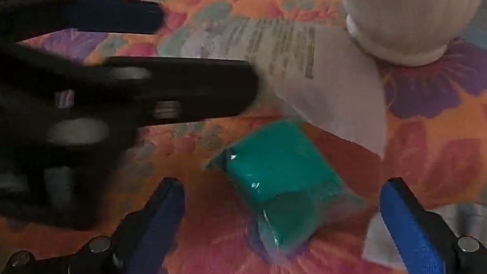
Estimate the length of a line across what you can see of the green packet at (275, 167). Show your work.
Actual size: about 4.7 cm
Endpoints: (253, 133), (317, 229)
Size in pixels = sqrt((317 - 253)^2 + (229 - 133)^2) = 115 px
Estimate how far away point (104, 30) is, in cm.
14.0
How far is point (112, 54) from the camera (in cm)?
20.3
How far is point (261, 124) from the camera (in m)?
0.16
